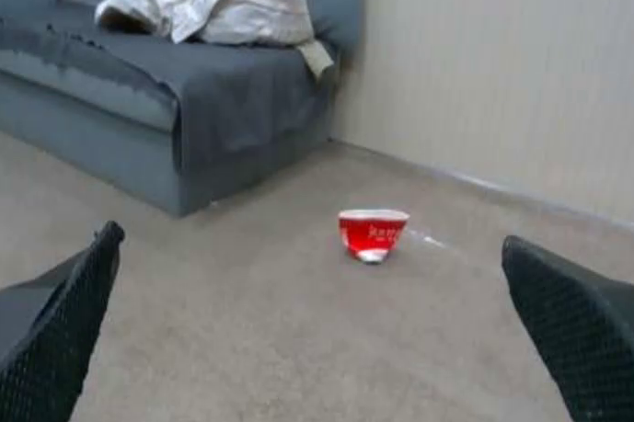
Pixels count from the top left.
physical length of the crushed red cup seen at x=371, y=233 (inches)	5
